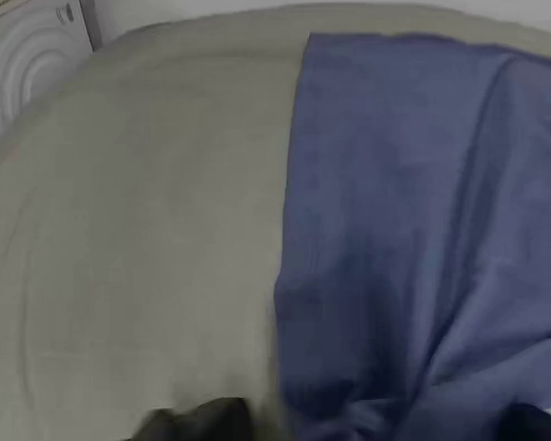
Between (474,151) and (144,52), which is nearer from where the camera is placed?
(474,151)

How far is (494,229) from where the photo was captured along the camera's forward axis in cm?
15.9

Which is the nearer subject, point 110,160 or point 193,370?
point 193,370

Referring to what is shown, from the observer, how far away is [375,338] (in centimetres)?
12.3

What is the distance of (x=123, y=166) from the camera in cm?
26.4

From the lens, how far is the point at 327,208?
17.9cm

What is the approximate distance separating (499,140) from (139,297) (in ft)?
0.885

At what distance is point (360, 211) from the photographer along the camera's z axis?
0.173 m

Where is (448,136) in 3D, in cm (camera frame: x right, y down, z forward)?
(12.4, -6.8, 20.7)

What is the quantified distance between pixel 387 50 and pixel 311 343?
35.5cm

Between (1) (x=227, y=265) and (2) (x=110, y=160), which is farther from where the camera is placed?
(2) (x=110, y=160)

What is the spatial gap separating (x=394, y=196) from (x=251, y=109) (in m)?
0.163

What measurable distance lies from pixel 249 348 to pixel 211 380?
0.076ft

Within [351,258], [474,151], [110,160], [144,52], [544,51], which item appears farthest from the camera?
[144,52]

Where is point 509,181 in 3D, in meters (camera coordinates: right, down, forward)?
(0.158, -0.033, 0.176)

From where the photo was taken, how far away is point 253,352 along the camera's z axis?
0.434 ft

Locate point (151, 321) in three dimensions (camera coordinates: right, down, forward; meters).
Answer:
(-0.068, 0.049, 0.155)

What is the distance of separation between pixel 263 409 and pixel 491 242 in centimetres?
15.4

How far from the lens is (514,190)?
0.172 metres

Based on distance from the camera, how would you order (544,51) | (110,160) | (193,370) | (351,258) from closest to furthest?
(193,370) < (351,258) < (110,160) < (544,51)

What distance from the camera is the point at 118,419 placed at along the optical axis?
123mm

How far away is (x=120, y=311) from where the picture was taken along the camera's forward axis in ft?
0.538

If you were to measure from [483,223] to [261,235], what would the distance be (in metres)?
0.134
